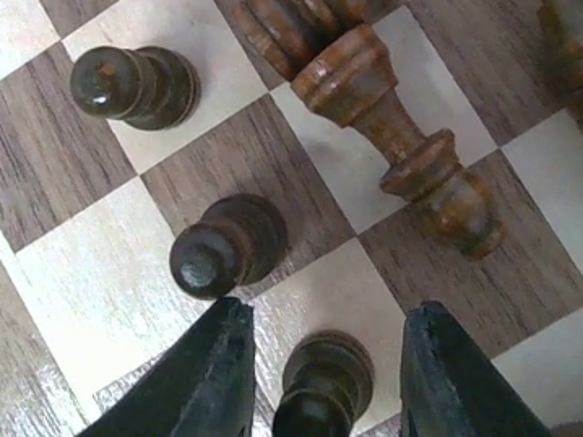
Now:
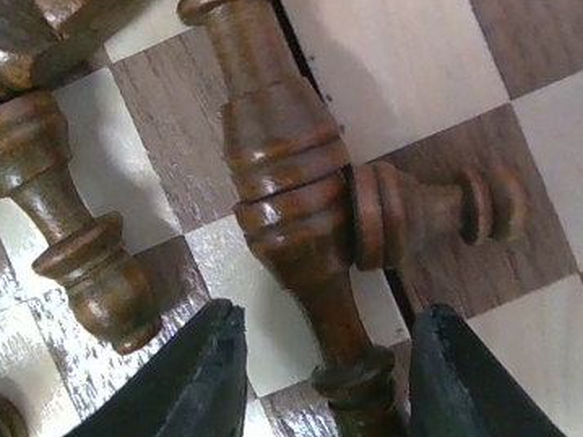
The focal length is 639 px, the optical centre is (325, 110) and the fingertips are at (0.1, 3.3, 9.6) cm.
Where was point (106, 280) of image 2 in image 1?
[452, 189]
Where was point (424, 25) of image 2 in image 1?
out of view
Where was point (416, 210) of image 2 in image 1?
out of view
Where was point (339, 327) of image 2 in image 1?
out of view
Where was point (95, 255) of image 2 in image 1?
[440, 167]
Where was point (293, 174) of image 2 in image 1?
out of view
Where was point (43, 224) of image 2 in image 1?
[384, 148]
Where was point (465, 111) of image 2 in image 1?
out of view
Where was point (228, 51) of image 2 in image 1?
out of view
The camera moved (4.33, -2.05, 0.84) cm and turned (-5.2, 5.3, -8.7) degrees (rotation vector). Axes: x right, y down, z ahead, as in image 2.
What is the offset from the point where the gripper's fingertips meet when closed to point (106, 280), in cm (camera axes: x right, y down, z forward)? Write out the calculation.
In image 1: (452, 189)
Lens distortion: small
With the camera's turn undone = (452, 189) rotated by (5.2, -5.3, 8.7) degrees = (382, 144)
Disparity in x = 382 - 106 = 276 px
Pixels from centre = 382 - 325 = 57 px
Depth = (focal length * move right - pixels from centre * move ahead) / disparity = (639 * 4.33 - 57 * 0.84) / 276 = (2766.87 - 47.88) / 276 = 2718.99 / 276 = 9.9 cm
Right of the camera = (x - centre x) * depth / focal length = (106 - 325) * 9.9 / 639 = -3.4 cm
Down from the camera = (y - centre y) * depth / focal length = (280 - 110) * 9.9 / 639 = 2.6 cm
Offset = (right, down, depth) - fingertips = (-3.4, 2.6, 9.9) - (0.1, 3.3, 9.6) = (-3.5, -0.7, 0.3) cm
Between the fingers? maybe
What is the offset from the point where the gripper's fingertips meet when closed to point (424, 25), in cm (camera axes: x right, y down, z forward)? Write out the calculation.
In image 1: out of view, so can't triangulate
Estimated depth ~ 10.3 cm
Right of the camera = (x - centre x) * depth / focal length = (424 - 325) * 10.3 / 639 = 1.6 cm
Down from the camera = (y - centre y) * depth / focal length = (25 - 110) * 10.3 / 639 = -1.4 cm
Offset = (right, down, depth) - fingertips = (1.6, -1.4, 10.3) - (0.1, 3.3, 9.6) = (1.5, -4.7, 0.7) cm
Between the fingers? no
